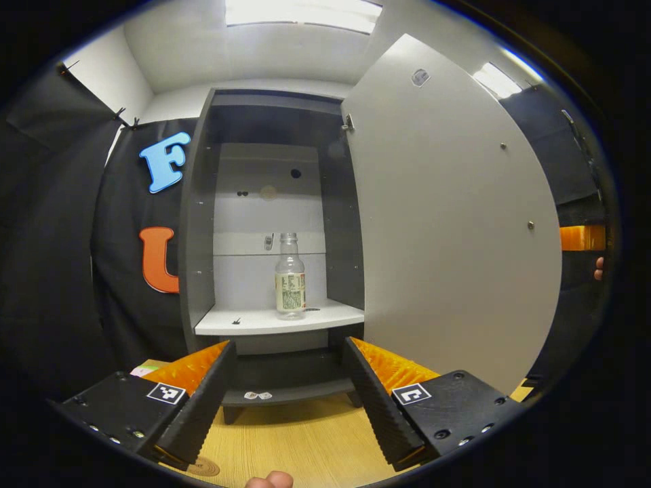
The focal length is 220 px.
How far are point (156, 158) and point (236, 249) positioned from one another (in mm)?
714

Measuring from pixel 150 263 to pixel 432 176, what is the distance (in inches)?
37.59

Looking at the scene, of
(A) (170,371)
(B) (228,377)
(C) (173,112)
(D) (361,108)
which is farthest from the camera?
(C) (173,112)

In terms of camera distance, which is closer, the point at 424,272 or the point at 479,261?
the point at 479,261

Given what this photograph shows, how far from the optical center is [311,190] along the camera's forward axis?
72.6 cm

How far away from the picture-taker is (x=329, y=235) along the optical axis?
2.184ft

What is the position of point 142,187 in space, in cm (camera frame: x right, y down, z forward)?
(-80.5, -29.7, 68.0)

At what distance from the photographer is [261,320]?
0.414 m

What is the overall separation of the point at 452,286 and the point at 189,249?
0.429 metres

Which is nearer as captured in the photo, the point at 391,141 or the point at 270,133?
the point at 391,141

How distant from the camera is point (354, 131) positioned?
457 millimetres

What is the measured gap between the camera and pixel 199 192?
405 millimetres

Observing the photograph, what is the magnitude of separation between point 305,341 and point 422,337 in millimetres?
472

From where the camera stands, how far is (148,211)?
2.245 ft

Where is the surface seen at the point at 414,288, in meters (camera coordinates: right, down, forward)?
(0.143, 0.078, 0.318)

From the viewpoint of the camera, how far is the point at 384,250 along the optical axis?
396 mm

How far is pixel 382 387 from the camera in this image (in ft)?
0.273

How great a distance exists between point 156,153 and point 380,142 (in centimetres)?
100.2

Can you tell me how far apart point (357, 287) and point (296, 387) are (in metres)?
0.318

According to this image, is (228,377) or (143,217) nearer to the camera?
(228,377)

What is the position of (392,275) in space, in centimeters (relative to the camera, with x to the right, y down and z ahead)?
(12.1, 6.3, 37.3)

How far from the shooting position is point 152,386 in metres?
0.053

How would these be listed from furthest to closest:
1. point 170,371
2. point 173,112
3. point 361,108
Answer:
point 173,112 > point 361,108 > point 170,371
